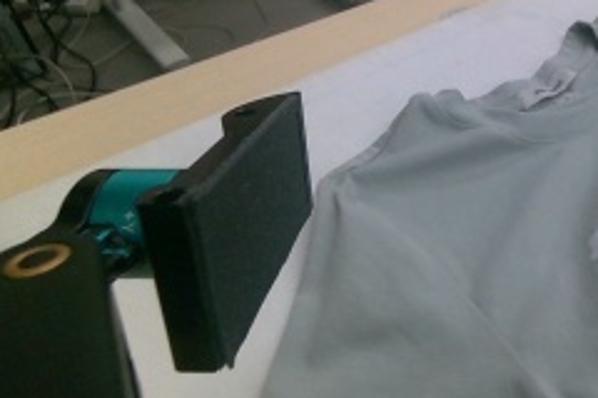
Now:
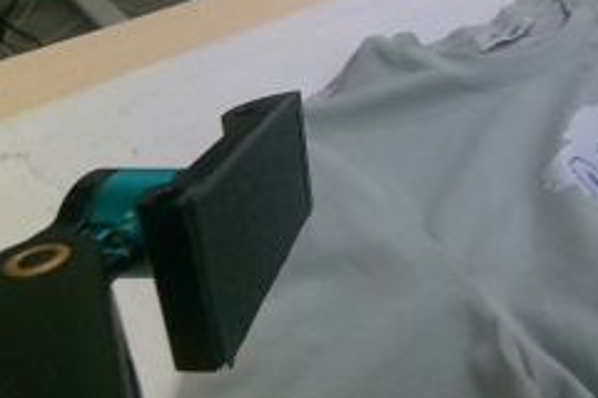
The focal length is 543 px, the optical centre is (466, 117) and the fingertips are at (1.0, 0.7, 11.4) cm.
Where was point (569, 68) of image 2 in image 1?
out of view
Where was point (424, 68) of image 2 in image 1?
[470, 127]
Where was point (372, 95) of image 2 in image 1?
[419, 155]
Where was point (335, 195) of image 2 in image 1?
[383, 261]
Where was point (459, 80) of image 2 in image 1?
[504, 140]
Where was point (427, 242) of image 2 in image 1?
[475, 314]
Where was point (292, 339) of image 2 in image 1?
out of view
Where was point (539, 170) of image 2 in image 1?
[585, 237]
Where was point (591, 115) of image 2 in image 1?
out of view
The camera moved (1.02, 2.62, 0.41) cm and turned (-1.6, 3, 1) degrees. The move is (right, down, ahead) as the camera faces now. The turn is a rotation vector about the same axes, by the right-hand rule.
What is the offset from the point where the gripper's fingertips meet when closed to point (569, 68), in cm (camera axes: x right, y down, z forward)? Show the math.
Match in image 1: out of view, so can't triangulate
Depth by eye ≈ 35.5 cm
Right of the camera = (x - centre x) · depth / focal length = (569 - 466) · 35.5 / 543 = 6.7 cm
Down from the camera = (y - centre y) · depth / focal length = (68 - 117) · 35.5 / 543 = -3.2 cm
Offset = (right, down, depth) - fingertips = (6.7, -3.2, 35.5) - (1.0, 0.7, 11.4) = (5.7, -3.9, 24.1) cm
Between the fingers? no
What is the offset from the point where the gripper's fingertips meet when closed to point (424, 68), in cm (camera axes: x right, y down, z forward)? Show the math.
Match in image 1: (470, 127)
Lens distortion: small
Corrected for the turn = (470, 127) rotated by (1.6, -3, -1) degrees = (442, 112)
Disparity in y = 112 - 68 = 44 px
Pixels from centre = 112 - 117 = -5 px
Depth = (focal length · move down - pixels from centre · move ahead) / disparity = (543 · 2.62 - (-5) · 0.41) / 44 = (1422.66 - (-2.05)) / 44 = 1424.71 / 44 = 32.4 cm
Right of the camera = (x - centre x) · depth / focal length = (424 - 466) · 32.4 / 543 = -2.5 cm
Down from the camera = (y - centre y) · depth / focal length = (68 - 117) · 32.4 / 543 = -2.9 cm
Offset = (right, down, depth) - fingertips = (-2.5, -2.9, 32.4) - (1.0, 0.7, 11.4) = (-3.5, -3.6, 21.0) cm
Between the fingers? no
